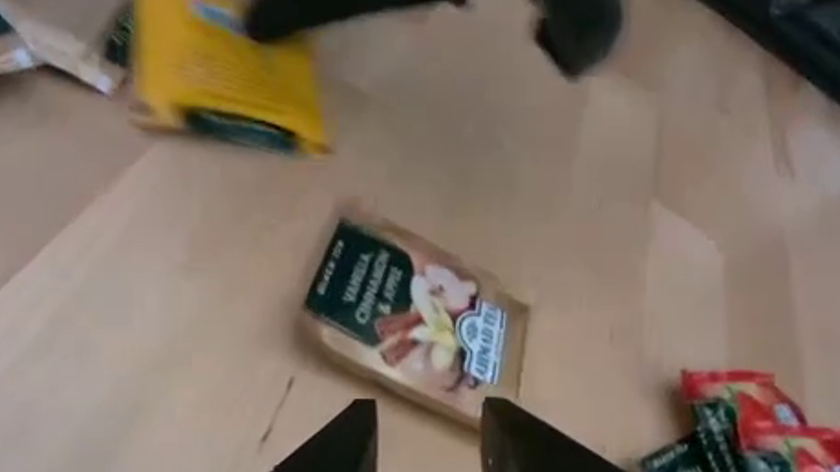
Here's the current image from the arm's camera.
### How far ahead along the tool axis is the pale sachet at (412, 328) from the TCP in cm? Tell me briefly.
8.3 centimeters ahead.

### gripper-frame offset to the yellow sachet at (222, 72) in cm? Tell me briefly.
It needs 6.2 centimeters left, 6.7 centimeters up and 12.0 centimeters forward.

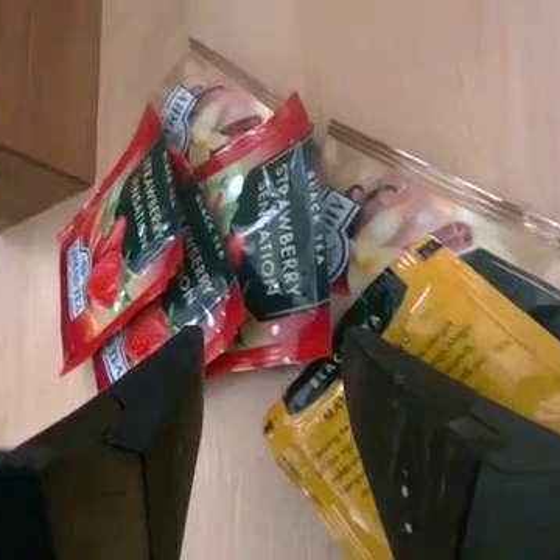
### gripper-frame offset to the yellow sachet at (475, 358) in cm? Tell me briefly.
It needs 4.0 centimeters right, 0.4 centimeters up and 0.6 centimeters back.

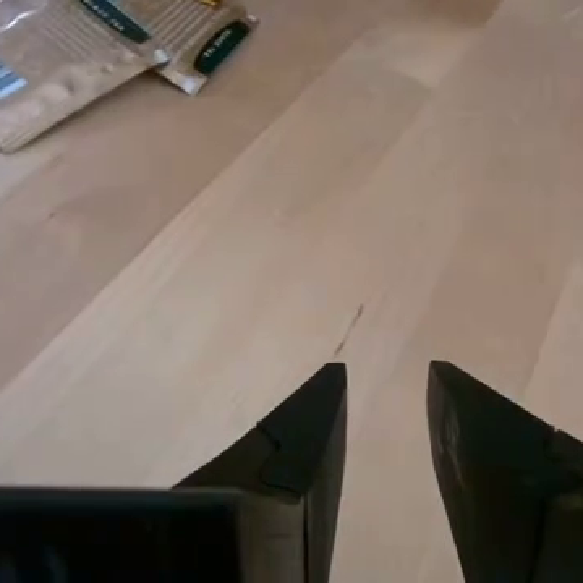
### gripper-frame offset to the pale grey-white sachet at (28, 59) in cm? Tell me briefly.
It needs 12.4 centimeters left, 7.2 centimeters up and 11.5 centimeters forward.

